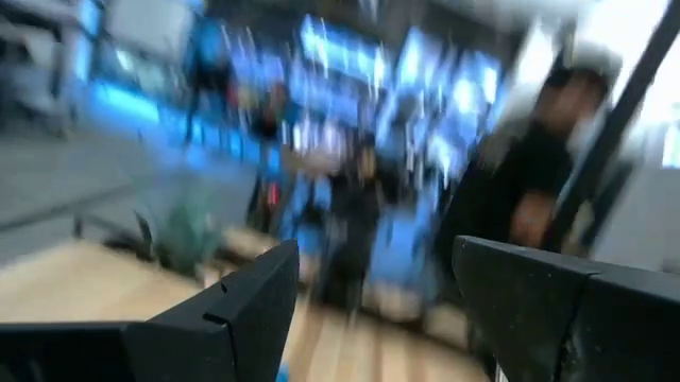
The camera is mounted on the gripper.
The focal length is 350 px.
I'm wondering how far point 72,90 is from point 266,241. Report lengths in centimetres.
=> Roughly 310.1 centimetres in a straight line.
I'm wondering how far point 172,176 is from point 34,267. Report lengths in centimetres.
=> Roughly 264.6 centimetres in a straight line.
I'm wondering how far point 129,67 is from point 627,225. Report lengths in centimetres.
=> Roughly 367.1 centimetres in a straight line.
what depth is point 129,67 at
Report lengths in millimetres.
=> Maybe 3019 millimetres.
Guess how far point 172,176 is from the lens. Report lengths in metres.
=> That's 2.915 metres.
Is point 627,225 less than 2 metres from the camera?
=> yes
